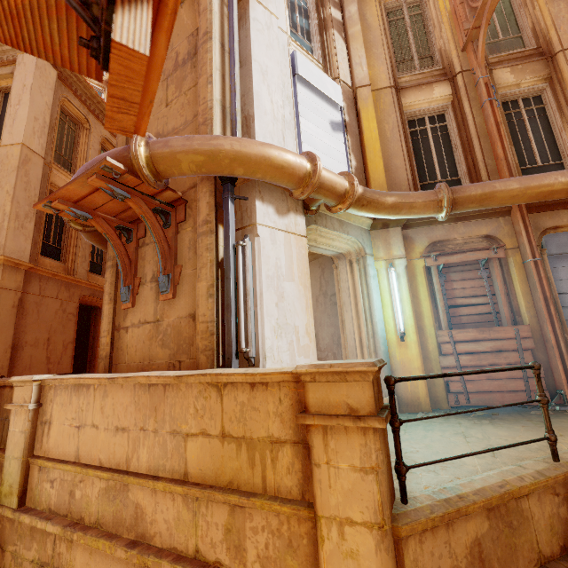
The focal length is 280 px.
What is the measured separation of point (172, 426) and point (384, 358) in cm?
415

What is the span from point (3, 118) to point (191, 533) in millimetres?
15188

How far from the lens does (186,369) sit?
3971mm

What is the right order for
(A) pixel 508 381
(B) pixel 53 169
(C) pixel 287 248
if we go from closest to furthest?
(C) pixel 287 248 → (A) pixel 508 381 → (B) pixel 53 169

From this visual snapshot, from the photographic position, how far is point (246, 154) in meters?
3.80

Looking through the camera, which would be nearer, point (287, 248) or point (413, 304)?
point (287, 248)

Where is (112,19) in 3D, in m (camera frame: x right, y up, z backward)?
(-0.27, 0.41, -0.44)

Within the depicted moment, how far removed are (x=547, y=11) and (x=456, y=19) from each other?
2.12m

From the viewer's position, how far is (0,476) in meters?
4.59

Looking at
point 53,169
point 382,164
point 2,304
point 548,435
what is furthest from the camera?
point 53,169

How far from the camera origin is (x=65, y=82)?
1148 centimetres

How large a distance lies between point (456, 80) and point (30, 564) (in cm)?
1251

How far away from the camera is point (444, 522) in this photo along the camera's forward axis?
2268mm

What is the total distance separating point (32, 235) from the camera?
939 centimetres

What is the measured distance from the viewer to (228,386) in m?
3.06

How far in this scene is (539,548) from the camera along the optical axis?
2.52 metres

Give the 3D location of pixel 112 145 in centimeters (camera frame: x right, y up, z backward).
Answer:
(-865, 699, -1430)

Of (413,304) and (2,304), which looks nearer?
(413,304)

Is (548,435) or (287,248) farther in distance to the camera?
(287,248)

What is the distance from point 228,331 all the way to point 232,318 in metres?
0.18

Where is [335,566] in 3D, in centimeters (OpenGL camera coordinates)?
(40, -220, -221)

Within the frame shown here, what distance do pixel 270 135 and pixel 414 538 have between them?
539 cm

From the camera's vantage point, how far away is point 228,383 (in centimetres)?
307
